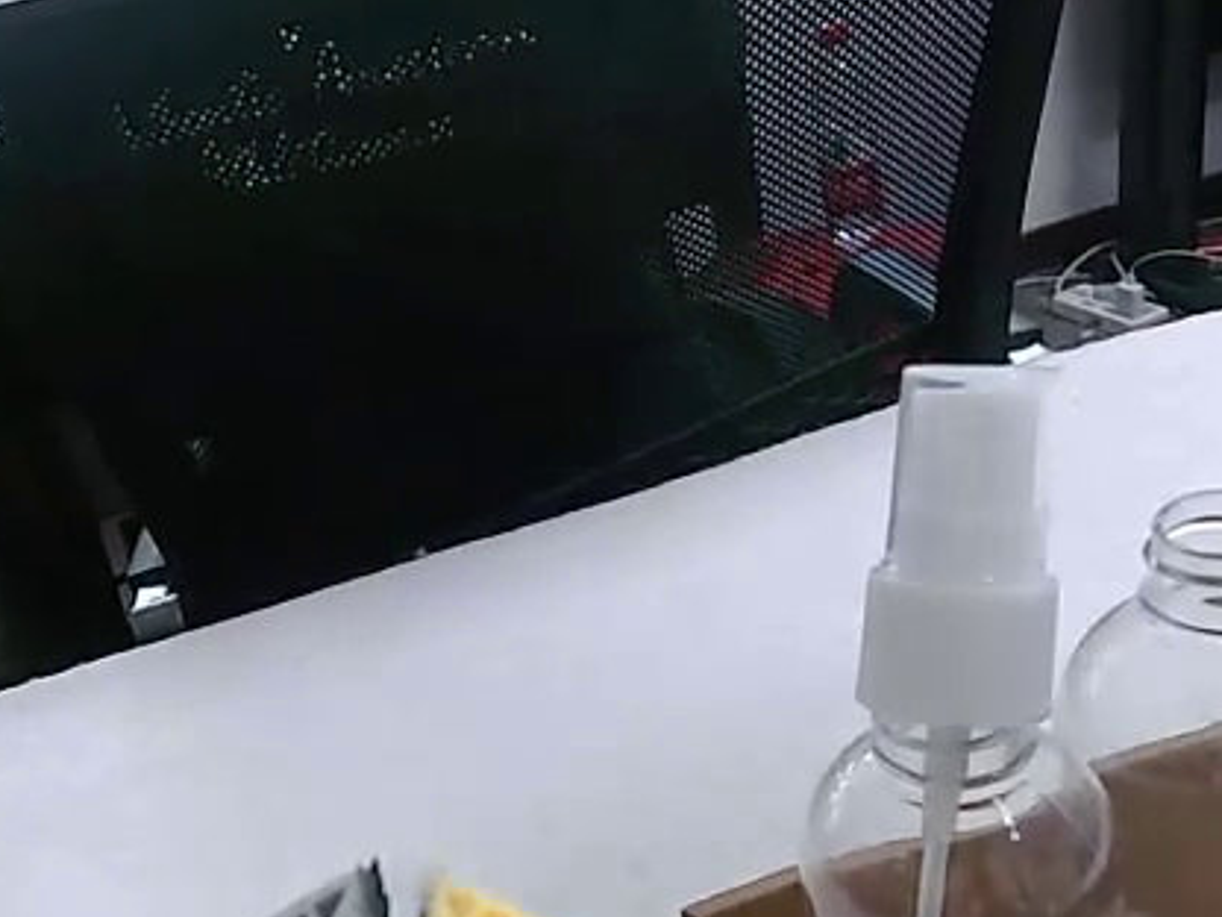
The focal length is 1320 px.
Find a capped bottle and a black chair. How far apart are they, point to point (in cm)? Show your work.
Capped bottle: at (953, 833), depth ≈ 17.5 cm
Black chair: at (418, 242), depth ≈ 59.4 cm
Gap in the image plane ≈ 22.7 cm
Depth gap = 59.4 - 17.5 = 41.9 cm
Straight-line distance = sqrt(gap in the image plane^2 + depth gap^2) = sqrt(22.7^2 + 41.9^2) = 47.7 cm
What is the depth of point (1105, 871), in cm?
17.8
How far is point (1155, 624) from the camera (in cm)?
18.7
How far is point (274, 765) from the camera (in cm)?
39.5
